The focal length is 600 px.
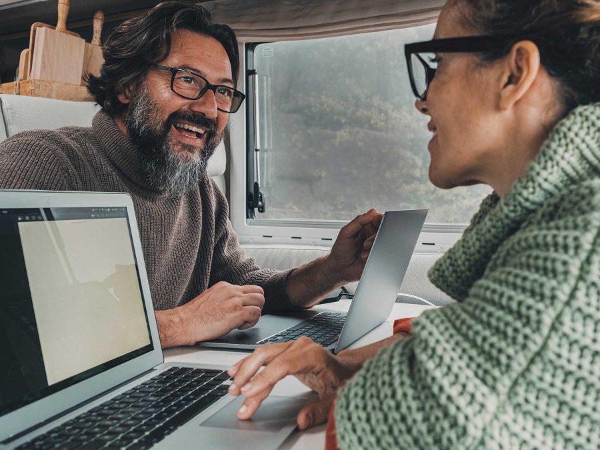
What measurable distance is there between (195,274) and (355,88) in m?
1.22

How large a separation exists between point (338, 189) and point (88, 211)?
5.98 ft

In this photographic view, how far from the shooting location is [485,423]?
433 mm

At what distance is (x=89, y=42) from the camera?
2.80 metres

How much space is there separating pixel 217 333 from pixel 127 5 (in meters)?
2.02

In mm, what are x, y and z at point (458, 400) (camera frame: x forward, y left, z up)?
(436, -115, -127)

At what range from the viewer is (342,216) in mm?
2564

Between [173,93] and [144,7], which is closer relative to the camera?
[173,93]

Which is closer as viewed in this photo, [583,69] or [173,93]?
[583,69]

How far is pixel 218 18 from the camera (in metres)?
2.53

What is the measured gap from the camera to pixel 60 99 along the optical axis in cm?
205

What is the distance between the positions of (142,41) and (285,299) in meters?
0.72

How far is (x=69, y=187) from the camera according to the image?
122 cm

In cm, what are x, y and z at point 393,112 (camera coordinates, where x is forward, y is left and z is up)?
(240, -37, 45)

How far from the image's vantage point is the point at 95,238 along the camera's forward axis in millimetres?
795

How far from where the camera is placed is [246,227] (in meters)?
2.77

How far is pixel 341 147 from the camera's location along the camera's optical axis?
2523 millimetres

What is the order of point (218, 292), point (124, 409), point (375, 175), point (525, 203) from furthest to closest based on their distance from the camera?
point (375, 175)
point (218, 292)
point (124, 409)
point (525, 203)

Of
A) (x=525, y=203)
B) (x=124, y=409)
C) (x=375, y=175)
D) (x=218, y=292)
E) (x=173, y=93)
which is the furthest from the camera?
(x=375, y=175)

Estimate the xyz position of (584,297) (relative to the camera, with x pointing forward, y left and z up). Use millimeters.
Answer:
(430, -203, -51)

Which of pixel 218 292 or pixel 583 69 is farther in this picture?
pixel 218 292

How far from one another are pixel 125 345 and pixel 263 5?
1981 mm

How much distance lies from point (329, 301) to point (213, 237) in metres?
0.35
